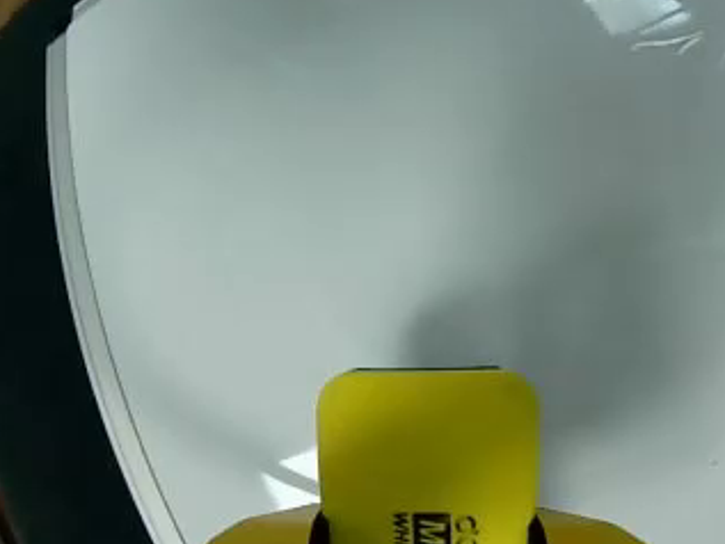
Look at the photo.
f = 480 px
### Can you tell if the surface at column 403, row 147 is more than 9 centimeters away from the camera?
yes

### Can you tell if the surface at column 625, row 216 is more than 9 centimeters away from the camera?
yes

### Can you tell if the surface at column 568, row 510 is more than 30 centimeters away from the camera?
no

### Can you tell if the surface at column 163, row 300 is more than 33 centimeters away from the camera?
no

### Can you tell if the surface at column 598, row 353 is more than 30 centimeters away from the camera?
no

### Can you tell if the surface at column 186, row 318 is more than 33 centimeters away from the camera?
no

